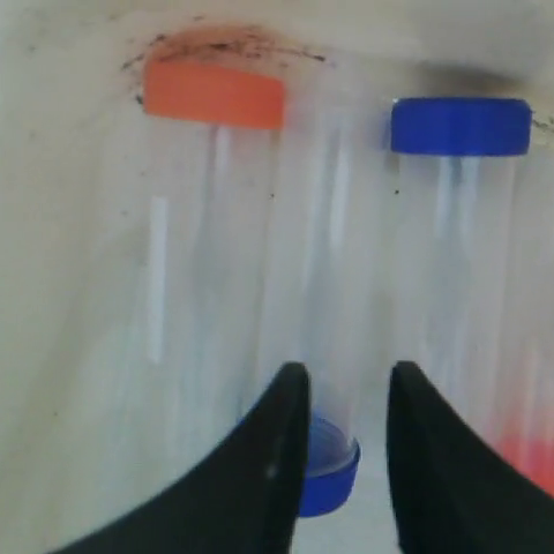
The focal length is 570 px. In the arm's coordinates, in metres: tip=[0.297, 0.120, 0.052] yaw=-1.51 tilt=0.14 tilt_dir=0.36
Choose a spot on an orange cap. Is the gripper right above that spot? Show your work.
Orange cap: at (189, 91)
Spot straight below the gripper: (356, 320)
Gap right in the picture ≈ -0.041 m
Gap up in the picture ≈ 0.065 m
Picture right, in the arm's axes = (cos(yaw), sin(yaw)) = (cos(-1.51), sin(-1.51)) = (0.061, -0.998)
Picture up, in the arm's axes = (-sin(yaw), cos(yaw)) = (0.998, 0.061)
Move = gap right × picture right + gap up × picture up = -0.041 × (0.061, -0.998) + 0.065 × (0.998, 0.061) = (0.062, 0.045) m
Goal = tip + move = (0.297, 0.120) + (0.062, 0.045) = (0.359, 0.165) m
Distance to move = √(0.062² + 0.045²) = 0.077 m
Lined up (within 0.02 m)? 0.077 ≥ 0.02, so no
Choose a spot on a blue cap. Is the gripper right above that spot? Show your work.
Blue cap: at (428, 126)
Spot straight below the gripper: (356, 320)
Gap right in the picture ≈ 0.016 m
Gap up in the picture ≈ 0.057 m
Picture right, in the arm's axes = (cos(yaw), sin(yaw)) = (cos(-1.51), sin(-1.51)) = (0.061, -0.998)
Picture up, in the arm's axes = (-sin(yaw), cos(yaw)) = (0.998, 0.061)
Move = gap right × picture right + gap up × picture up = 0.016 × (0.061, -0.998) + 0.057 × (0.998, 0.061) = (0.058, -0.012) m
Goal = tip + move = (0.297, 0.120) + (0.058, -0.012) = (0.355, 0.108) m
Distance to move = √(0.058² + (-0.012)²) = 0.059 m
Lined up (within 0.02 m)? 0.059 ≥ 0.02, so no
